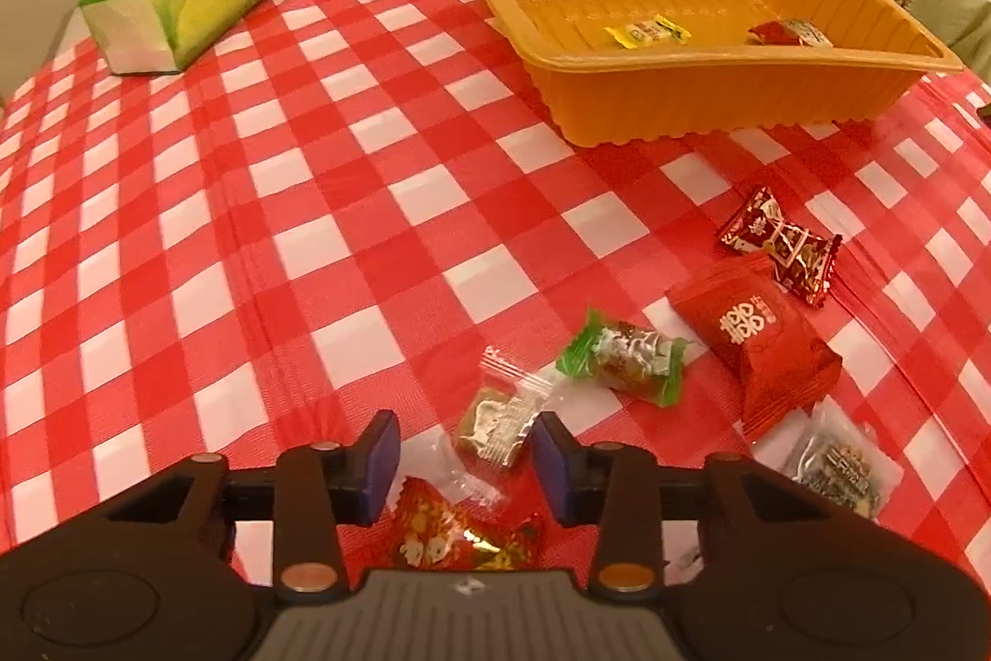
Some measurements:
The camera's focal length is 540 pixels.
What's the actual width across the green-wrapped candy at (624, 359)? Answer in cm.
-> 2.3cm
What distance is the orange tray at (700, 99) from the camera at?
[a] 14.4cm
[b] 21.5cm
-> b
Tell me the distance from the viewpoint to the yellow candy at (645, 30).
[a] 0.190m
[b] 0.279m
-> b
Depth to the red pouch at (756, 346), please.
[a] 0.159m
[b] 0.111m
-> a
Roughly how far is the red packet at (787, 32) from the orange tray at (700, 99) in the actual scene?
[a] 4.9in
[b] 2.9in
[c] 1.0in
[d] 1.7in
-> a
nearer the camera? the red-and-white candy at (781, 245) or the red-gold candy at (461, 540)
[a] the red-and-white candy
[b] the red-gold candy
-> b
